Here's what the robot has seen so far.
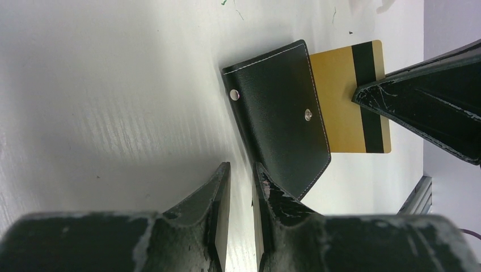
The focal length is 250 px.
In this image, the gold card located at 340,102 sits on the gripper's right.
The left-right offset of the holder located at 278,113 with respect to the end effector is 24 millimetres to the right.
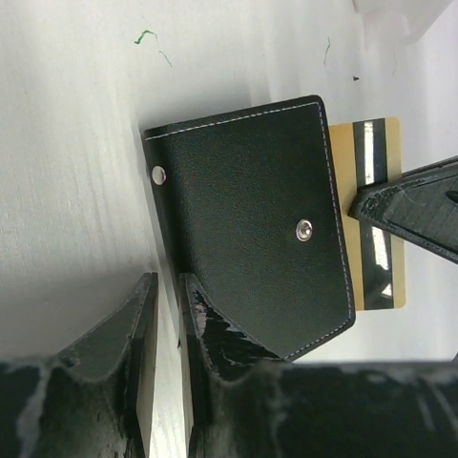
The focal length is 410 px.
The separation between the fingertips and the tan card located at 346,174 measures 90 millimetres.
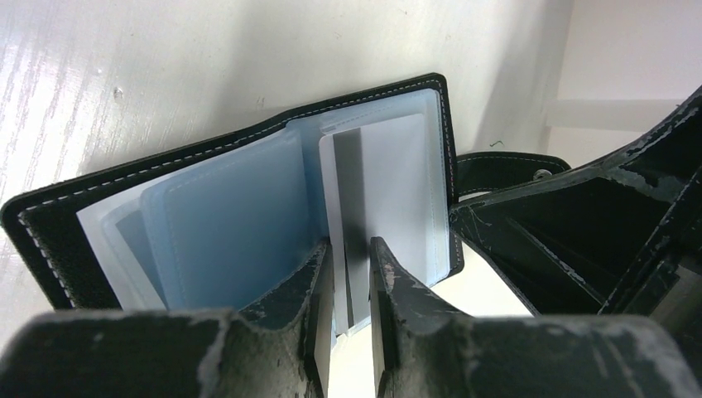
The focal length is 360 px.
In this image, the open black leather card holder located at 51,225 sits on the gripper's left.
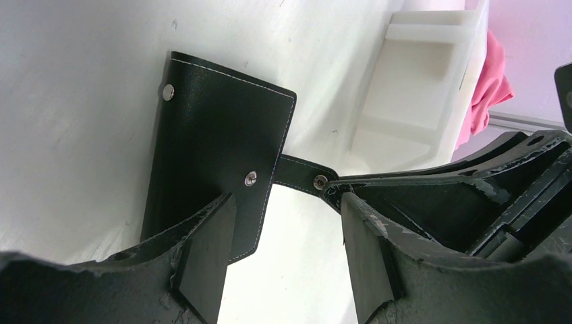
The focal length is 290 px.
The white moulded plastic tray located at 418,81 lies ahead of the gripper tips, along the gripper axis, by 140 millimetres.
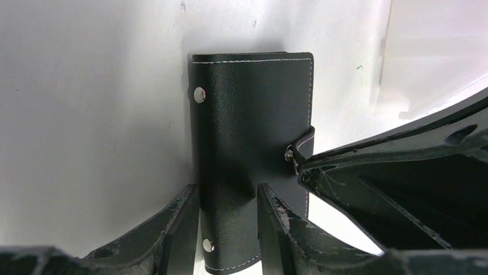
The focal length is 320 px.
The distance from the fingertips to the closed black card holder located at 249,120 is 34 millimetres.
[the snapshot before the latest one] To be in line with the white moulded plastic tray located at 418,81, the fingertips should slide 118 millimetres to the right.
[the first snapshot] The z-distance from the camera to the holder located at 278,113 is 161 millimetres.
